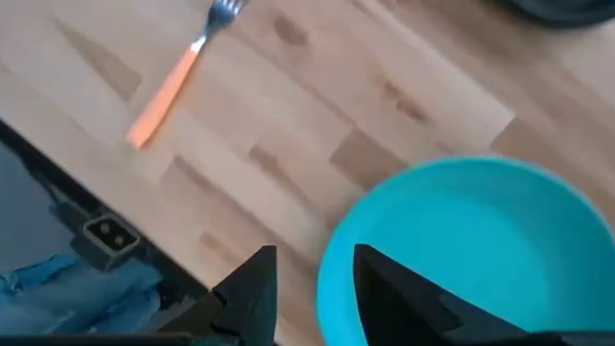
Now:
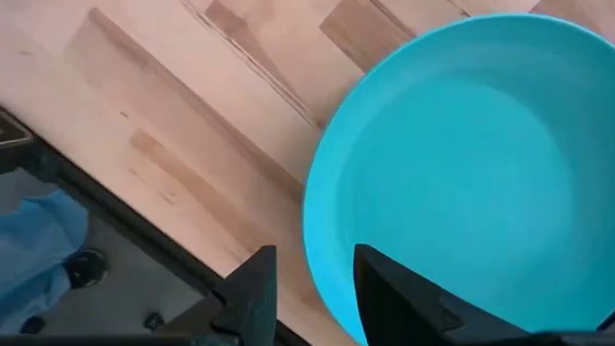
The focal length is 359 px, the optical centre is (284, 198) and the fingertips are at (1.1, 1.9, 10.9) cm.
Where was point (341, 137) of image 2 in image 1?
[349, 233]
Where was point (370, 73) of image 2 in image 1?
[372, 191]
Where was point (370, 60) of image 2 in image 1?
[371, 182]
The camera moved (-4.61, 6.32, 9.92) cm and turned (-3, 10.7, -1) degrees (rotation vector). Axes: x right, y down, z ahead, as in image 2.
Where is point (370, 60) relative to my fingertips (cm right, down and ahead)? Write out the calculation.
Match in image 1: (371, 182)
Lens distortion: small
Corrected for the turn = (371, 182) rotated by (3, -10.7, 1) degrees = (303, 165)
Shift in y = 165 − 60 = 105 px
Pixels from centre = 165 − 198 = -33 px
Depth = (focal length × move down − pixels from centre × move ahead) / shift = (359 × 6.32 − (-33) × 9.92) / 105 = (2268.88 − (-327.36)) / 105 = 2596.24 / 105 = 24.7 cm
Right of the camera ≈ 6.0 cm
Down from the camera ≈ -9.7 cm
From the fingertips = (right, down, depth) − fingertips = (6.0, -9.7, 24.7) − (1.1, 1.9, 10.9) = (4.9, -11.6, 13.8) cm
Would the fingertips close on that exact spot? no
